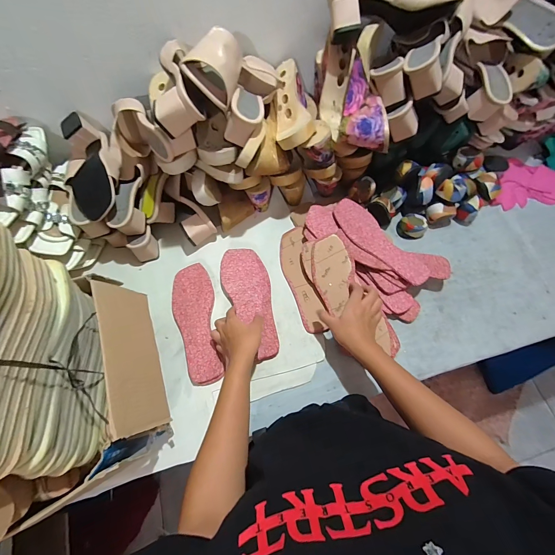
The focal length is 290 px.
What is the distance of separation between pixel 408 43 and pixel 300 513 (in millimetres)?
726

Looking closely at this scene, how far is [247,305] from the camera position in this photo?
58.9cm

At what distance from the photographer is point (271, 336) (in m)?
0.568

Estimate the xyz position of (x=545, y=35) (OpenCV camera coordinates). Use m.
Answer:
(0.482, -0.435, 0.517)

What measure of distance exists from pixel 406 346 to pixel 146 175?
2.102 ft

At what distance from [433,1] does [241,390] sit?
2.275ft

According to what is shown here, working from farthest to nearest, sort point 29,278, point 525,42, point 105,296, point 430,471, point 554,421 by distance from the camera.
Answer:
point 554,421 → point 525,42 → point 105,296 → point 29,278 → point 430,471

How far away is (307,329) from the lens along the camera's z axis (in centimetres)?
58.2

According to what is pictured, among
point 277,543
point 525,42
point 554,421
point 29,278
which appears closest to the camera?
point 277,543

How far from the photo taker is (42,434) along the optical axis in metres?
0.308

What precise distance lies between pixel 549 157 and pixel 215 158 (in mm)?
816

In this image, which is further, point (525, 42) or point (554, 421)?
point (554, 421)

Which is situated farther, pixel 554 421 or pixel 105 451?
pixel 554 421

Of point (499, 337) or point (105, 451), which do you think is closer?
point (105, 451)

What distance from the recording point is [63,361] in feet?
1.138

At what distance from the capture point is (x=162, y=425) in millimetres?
450

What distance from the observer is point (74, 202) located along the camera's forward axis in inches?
22.36

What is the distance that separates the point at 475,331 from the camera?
580 mm

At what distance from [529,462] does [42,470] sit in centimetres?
147.5

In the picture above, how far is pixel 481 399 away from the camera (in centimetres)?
119.0

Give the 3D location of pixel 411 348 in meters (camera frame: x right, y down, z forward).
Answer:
(0.268, 0.142, 0.573)

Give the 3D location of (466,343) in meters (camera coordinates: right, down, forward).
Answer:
(0.377, 0.132, 0.571)

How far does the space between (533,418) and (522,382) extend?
5.43 inches
